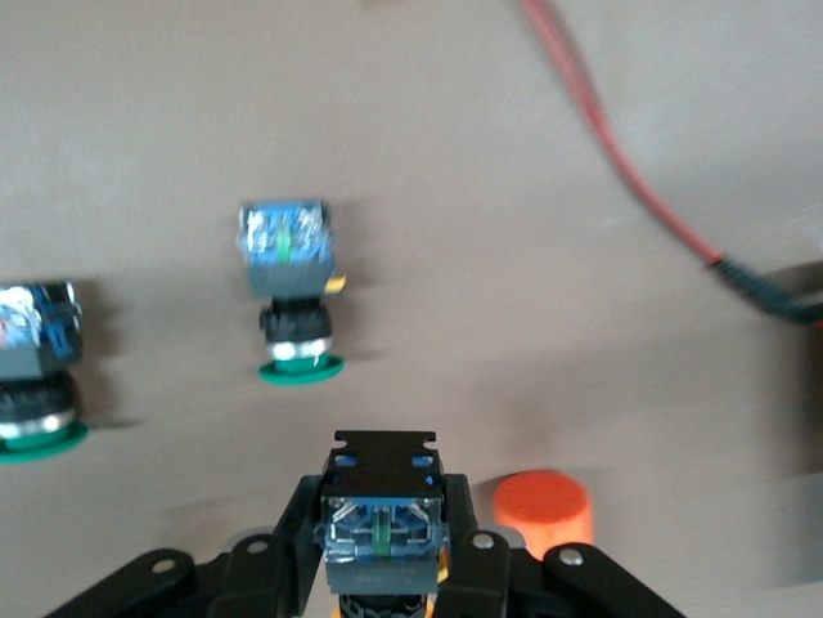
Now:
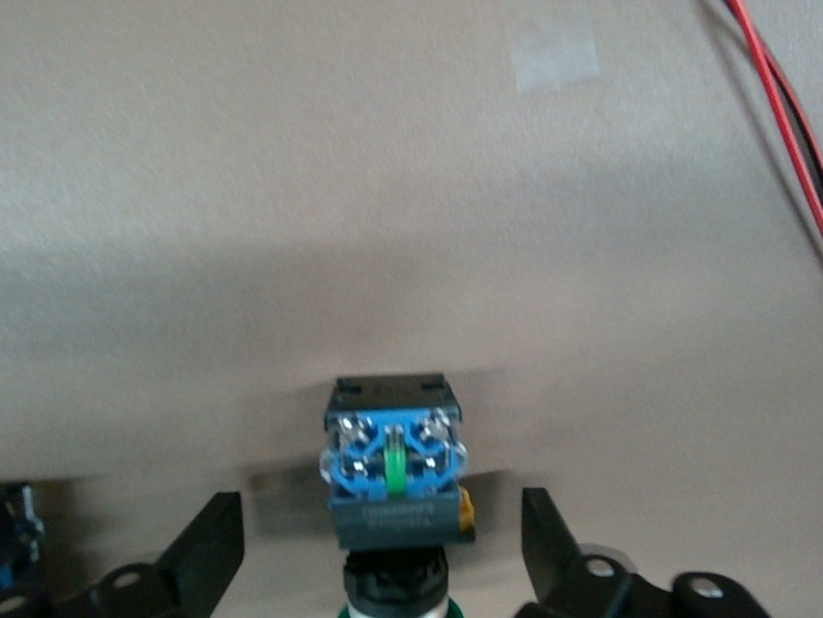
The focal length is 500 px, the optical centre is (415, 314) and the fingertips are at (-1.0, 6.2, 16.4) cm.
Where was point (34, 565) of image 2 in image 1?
[77, 332]
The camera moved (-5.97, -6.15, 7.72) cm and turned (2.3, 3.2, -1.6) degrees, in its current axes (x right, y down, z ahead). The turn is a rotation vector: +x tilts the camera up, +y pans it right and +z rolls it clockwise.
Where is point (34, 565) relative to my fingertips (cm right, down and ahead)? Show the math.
In image 1: (77, 332)
Lens distortion: small
Corrected for the turn = (77, 332) rotated by (-2.3, -3.2, 1.6) degrees = (33, 343)
Disparity in y = 343 - 565 = -222 px
Pixels from centre = 343 - 314 = 29 px
Depth = (focal length · move down - pixels from centre · move ahead) / disparity = (500 · (-6.15) - 29 · 7.72) / (-222) = (-3075 - 223.88) / (-222) = -3298.88 / (-222) = 14.9 cm
Right of the camera = (x - centre x) · depth / focal length = (34 - 415) · 14.9 / 500 = -11.4 cm
Down from the camera = (y - centre y) · depth / focal length = (565 - 314) · 14.9 / 500 = 7.5 cm
From the fingertips = (right, down, depth) - fingertips = (-11.4, 7.5, 14.9) - (-1.0, 6.2, 16.4) = (-10.4, 1.3, -1.5) cm
Between the fingers? no
